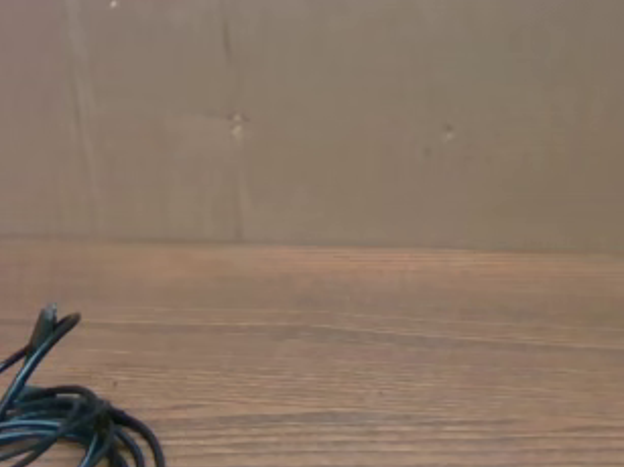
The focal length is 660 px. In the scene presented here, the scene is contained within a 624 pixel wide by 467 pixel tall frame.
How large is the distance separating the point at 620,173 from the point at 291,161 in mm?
297

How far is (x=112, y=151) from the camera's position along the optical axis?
645 millimetres

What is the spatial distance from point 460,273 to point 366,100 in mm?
173

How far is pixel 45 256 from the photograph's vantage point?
0.645 m

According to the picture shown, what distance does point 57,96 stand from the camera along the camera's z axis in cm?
63.4

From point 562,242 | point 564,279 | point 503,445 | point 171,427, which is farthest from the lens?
point 562,242

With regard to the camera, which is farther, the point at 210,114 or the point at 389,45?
the point at 210,114

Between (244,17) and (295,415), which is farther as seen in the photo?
(244,17)

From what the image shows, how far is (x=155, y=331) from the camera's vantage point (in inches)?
19.93

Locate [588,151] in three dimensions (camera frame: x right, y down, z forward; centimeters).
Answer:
(24.4, -7.3, 56.6)

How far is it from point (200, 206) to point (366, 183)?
6.42 inches

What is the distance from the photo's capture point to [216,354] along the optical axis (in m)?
0.471

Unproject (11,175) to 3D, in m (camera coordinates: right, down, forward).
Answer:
(-0.289, -0.055, 0.673)

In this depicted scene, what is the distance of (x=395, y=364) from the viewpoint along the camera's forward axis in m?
0.447

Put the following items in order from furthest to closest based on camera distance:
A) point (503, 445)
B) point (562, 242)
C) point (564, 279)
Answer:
point (562, 242)
point (564, 279)
point (503, 445)

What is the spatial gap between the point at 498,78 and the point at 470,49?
0.112 ft

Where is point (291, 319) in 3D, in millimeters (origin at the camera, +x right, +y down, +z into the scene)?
(-15, 67, 512)

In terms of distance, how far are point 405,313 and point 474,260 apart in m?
0.123

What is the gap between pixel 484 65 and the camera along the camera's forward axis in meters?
0.556

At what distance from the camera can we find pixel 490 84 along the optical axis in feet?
1.838

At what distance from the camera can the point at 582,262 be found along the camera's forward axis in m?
0.584

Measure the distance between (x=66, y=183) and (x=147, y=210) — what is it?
0.081 meters

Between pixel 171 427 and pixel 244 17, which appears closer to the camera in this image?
pixel 171 427
